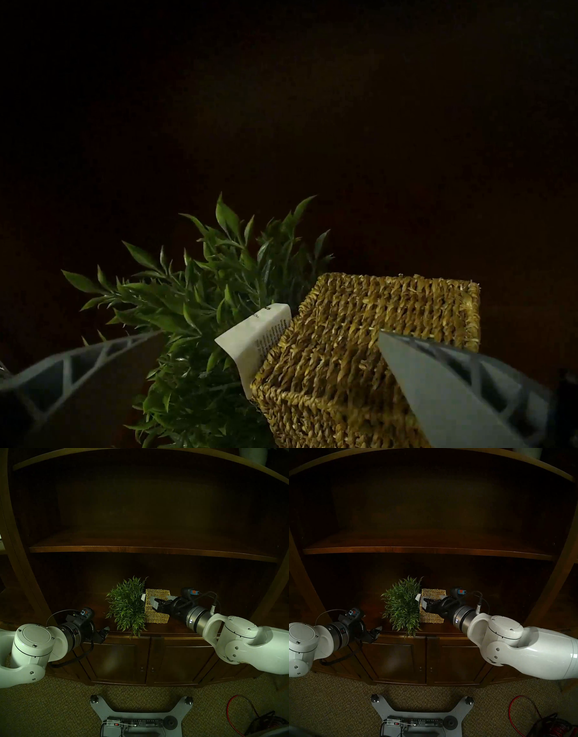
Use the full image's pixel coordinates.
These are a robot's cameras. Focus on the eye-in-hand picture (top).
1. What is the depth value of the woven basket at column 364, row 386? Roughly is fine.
It's about 16 cm away.
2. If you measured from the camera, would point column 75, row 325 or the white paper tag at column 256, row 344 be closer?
The white paper tag at column 256, row 344 is the nearer one.
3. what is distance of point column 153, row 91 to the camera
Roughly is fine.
The depth is 40 cm.
